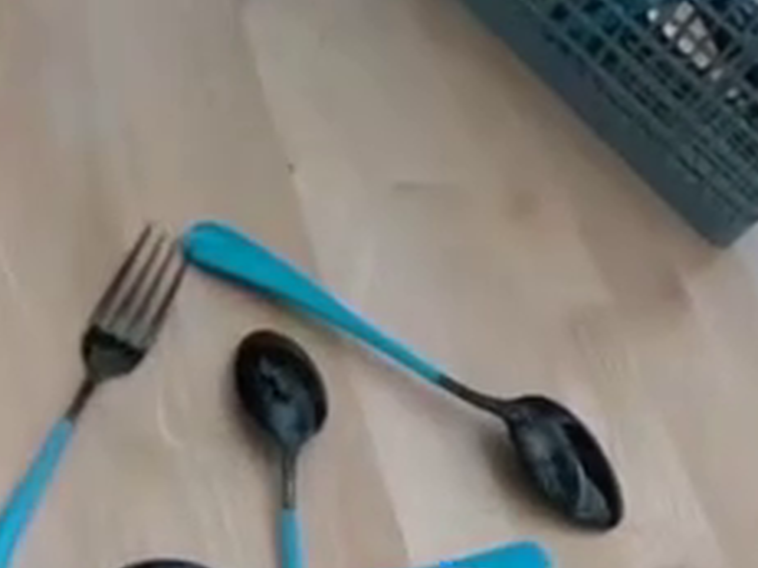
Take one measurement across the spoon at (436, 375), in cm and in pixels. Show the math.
Real size ~ 19.1 cm
Edges: (212, 221), (621, 502)
Size in the image = sqrt((621 - 212)**2 + (502 - 221)**2) = 496 px
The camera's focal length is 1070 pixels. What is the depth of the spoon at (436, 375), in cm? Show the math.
Depth = focal length * real size / size in the image = 1070 * 19.1 / 496 = 41.2 cm
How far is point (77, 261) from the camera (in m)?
0.377
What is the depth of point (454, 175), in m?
0.478
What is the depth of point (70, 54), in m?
0.421
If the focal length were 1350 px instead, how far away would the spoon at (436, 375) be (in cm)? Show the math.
Depth = focal length * real size / size in the image = 1350 * 19.1 / 496 = 52.0 cm
